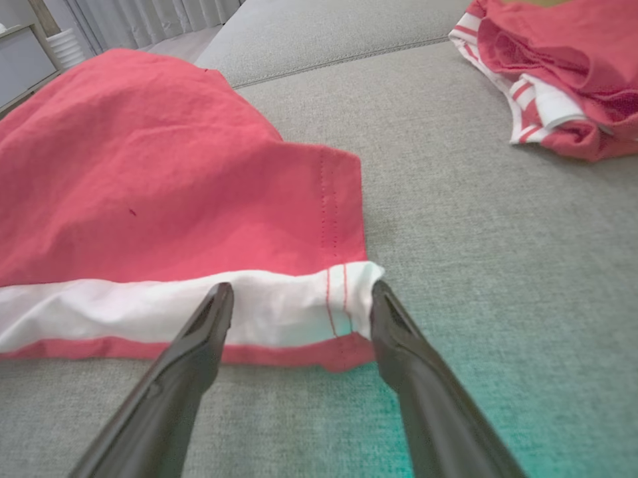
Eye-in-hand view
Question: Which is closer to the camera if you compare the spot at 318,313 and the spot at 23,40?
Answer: Of the spot at 318,313 and the spot at 23,40, the shallower in depth is the spot at 318,313.

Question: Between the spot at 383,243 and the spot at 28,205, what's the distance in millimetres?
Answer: From the spot at 383,243 to the spot at 28,205 it is 156 mm.

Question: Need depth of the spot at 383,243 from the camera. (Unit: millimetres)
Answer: Along the camera's viewing axis, the spot at 383,243 is 139 mm out.

